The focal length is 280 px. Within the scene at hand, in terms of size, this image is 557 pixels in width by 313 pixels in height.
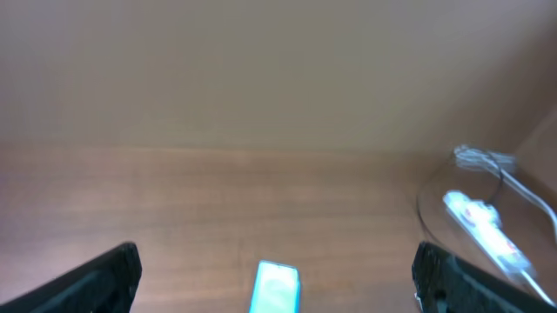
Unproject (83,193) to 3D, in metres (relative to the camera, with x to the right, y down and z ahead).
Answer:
(-0.384, 0.071, 0.550)

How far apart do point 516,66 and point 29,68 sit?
3.684 ft

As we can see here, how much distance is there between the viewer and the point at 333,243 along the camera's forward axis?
1.812 feet

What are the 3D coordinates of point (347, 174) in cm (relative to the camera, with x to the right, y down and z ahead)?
(18.0, 4.5, 74.4)

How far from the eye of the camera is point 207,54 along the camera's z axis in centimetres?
57.9

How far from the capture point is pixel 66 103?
0.588m

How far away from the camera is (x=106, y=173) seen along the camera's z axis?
0.604 metres

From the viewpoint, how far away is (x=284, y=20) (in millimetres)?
564

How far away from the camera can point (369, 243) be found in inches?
22.32

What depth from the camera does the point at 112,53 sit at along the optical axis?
545 mm

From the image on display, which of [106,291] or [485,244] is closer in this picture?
[106,291]

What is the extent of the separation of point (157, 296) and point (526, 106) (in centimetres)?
106.8

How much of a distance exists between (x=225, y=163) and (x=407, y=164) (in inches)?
20.72

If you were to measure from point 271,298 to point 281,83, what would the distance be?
1.457ft

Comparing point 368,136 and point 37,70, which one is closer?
point 37,70

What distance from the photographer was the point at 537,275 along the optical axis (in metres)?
0.571

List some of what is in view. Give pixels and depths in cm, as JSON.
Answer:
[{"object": "phone", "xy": [277, 287], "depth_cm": 45.5}]

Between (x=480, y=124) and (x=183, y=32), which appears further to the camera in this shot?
(x=480, y=124)
